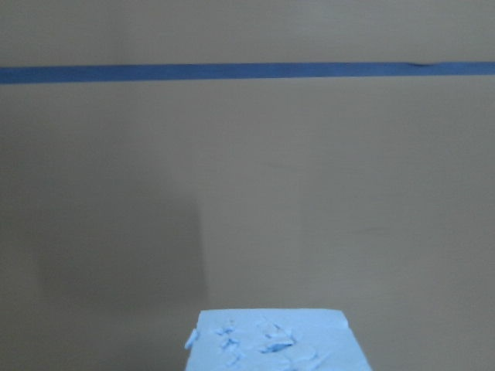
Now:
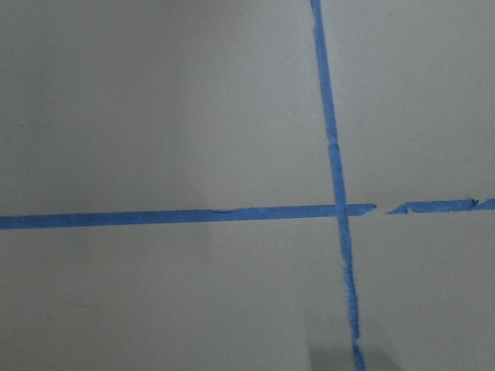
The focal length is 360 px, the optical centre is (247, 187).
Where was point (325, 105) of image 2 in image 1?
out of view
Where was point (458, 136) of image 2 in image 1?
out of view
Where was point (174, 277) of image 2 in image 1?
[400, 136]
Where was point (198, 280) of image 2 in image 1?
[423, 140]
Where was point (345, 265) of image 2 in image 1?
out of view
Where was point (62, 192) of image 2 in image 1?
[279, 37]
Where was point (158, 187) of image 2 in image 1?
[381, 34]
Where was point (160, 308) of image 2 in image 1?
[388, 169]
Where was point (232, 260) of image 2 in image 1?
[455, 119]
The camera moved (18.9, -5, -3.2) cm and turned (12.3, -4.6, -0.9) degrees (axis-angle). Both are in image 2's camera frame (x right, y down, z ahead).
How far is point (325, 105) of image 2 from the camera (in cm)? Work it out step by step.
Match in image 1: out of view, so can't triangulate
Depth by eye ≈ 32.4 cm
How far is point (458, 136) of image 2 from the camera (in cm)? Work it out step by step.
Match in image 1: out of view, so can't triangulate
Depth by eye ≈ 33.5 cm
